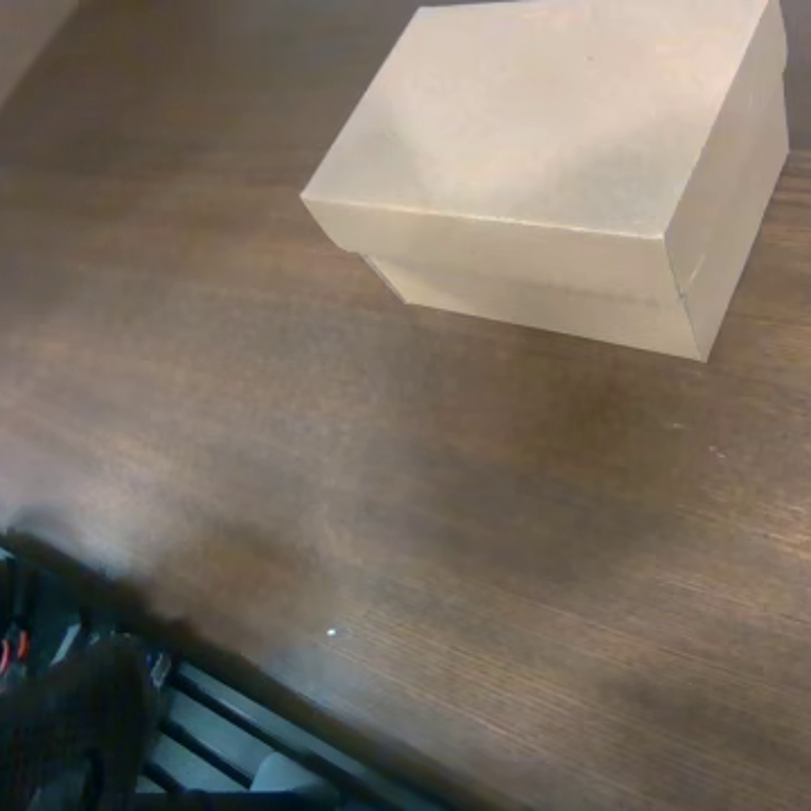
The horizontal and vertical correction to target the box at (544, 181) is 1.5 cm to the right and 2.8 cm up.
In the gripper's forward direction, the gap from the tips to the box measures 24.7 cm.
